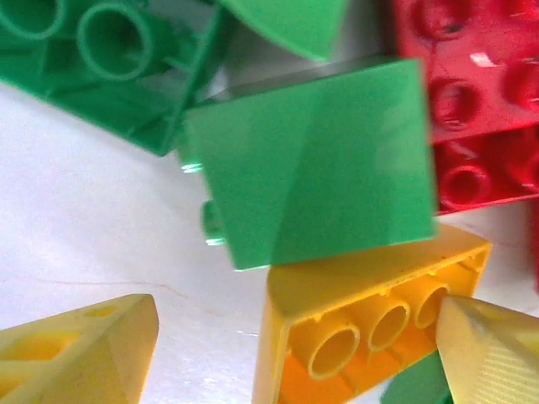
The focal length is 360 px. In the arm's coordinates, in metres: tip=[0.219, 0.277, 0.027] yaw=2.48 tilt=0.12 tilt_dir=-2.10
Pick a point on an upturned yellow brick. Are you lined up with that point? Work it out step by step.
Upturned yellow brick: at (367, 321)
Where the gripper would land: (297, 312)
Error right in the image: about 0.014 m
Error up in the image: about 0.011 m, after correcting for the viewing angle (in raw pixels, the point is below the landing spot)
Image right, in the arm's axes = (cos(yaw), sin(yaw)) = (cos(2.48), sin(2.48)) = (-0.789, 0.614)
Image up, in the arm's axes = (-sin(yaw), cos(yaw)) = (-0.614, -0.789)
Move = error right * image right + error up * image up = 0.014 * (-0.789, 0.614) + 0.011 * (-0.614, -0.789) = (-0.018, 0.000) m
Goal = tip + move = (0.219, 0.277) + (-0.018, 0.000) = (0.201, 0.277) m
Distance to move = sqrt((-0.018)^2 + 0.000^2) = 0.018 m
Lined up (within 0.02 m)? 0.018 < 0.02, so yes
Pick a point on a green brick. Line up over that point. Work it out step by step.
Green brick: at (312, 161)
Where the gripper would land: (297, 312)
Error right in the image: about 0.002 m
Error up in the image: about 0.047 m
Image right, in the arm's axes = (cos(yaw), sin(yaw)) = (cos(2.48), sin(2.48)) = (-0.789, 0.614)
Image up, in the arm's axes = (-sin(yaw), cos(yaw)) = (-0.614, -0.789)
Move = error right * image right + error up * image up = 0.002 * (-0.789, 0.614) + 0.047 * (-0.614, -0.789) = (-0.030, -0.036) m
Goal = tip + move = (0.219, 0.277) + (-0.030, -0.036) = (0.189, 0.241) m
Distance to move = sqrt((-0.030)^2 + (-0.036)^2) = 0.047 m
Lined up to begin with (within 0.02 m)? 0.047 >= 0.02, so no
